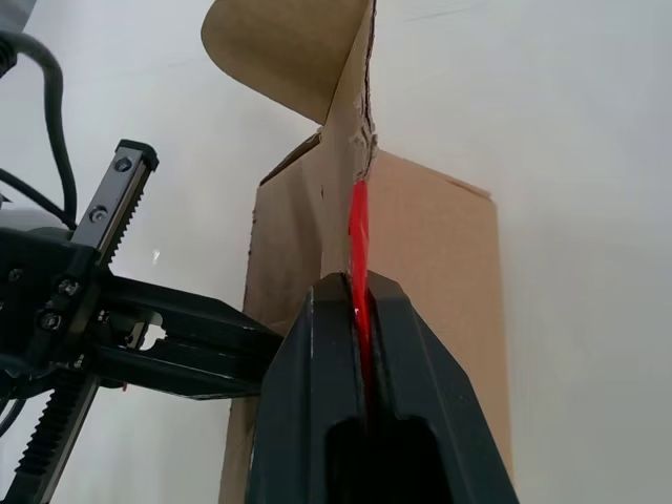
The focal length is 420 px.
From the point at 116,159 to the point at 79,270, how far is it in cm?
4.8

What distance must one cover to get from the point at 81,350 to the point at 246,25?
0.11 m

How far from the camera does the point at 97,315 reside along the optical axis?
0.13m

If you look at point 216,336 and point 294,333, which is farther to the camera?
point 216,336

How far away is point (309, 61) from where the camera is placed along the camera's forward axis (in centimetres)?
12.7

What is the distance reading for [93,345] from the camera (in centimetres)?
12.3

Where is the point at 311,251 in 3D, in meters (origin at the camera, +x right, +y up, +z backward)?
(-0.006, 0.000, -0.141)

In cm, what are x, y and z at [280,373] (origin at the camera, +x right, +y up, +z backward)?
(-0.7, -1.8, -6.2)

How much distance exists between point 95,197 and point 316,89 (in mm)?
82

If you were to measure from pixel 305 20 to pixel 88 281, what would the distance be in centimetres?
9.9

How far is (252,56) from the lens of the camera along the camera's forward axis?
0.449 ft

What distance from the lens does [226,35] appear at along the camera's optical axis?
13.4cm

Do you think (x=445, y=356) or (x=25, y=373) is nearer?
(x=445, y=356)

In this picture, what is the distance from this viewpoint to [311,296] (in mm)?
74

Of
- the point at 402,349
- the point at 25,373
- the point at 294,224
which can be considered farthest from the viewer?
the point at 294,224

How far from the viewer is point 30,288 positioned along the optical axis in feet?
0.37

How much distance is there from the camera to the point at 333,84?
0.13 m

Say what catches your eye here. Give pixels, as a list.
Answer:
- bright red tape strip (359, 236)
